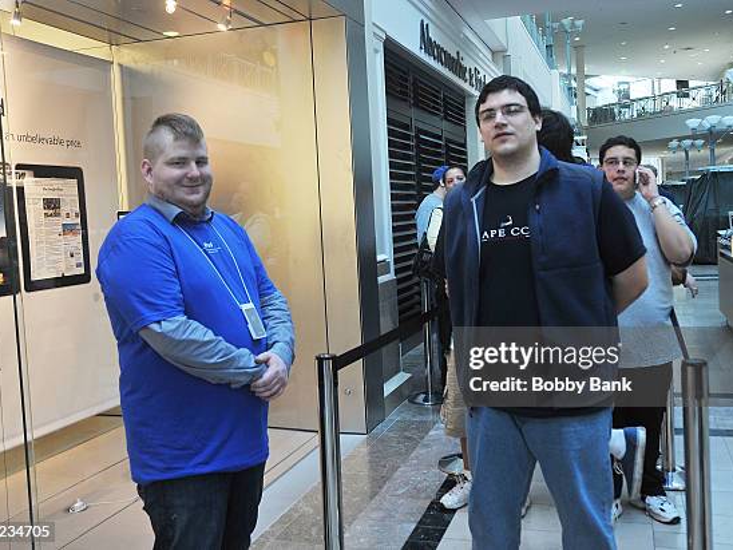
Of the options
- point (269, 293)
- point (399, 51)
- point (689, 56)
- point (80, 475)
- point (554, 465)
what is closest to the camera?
point (554, 465)

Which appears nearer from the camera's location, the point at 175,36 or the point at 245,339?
the point at 245,339

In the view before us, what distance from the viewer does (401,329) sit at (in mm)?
3051

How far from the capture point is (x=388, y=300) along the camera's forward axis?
5646 mm

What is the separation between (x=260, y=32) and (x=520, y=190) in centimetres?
325

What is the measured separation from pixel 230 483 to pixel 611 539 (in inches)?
41.8

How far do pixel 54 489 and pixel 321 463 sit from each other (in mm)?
1663

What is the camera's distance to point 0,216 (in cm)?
265

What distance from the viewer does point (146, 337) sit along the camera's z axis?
73.3 inches

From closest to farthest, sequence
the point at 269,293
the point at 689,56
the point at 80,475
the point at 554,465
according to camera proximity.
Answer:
the point at 554,465 → the point at 269,293 → the point at 80,475 → the point at 689,56

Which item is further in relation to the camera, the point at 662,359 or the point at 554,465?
the point at 662,359

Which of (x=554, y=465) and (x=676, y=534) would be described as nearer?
(x=554, y=465)

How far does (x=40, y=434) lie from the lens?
361 centimetres

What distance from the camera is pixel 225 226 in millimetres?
2176

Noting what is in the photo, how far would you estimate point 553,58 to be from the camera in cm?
2025

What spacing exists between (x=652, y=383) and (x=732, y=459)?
137 centimetres

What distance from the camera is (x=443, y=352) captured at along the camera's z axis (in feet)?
17.5

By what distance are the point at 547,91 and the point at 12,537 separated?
58.3 ft

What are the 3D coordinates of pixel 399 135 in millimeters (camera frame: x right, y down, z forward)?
(312, -1321, 6968)

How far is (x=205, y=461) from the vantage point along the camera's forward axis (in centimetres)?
194

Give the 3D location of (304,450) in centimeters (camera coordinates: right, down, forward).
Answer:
(-39, 109, 458)

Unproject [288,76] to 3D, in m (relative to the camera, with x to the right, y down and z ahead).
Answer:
(-0.51, -1.30, 4.84)

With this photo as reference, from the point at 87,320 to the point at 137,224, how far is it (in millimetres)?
2210
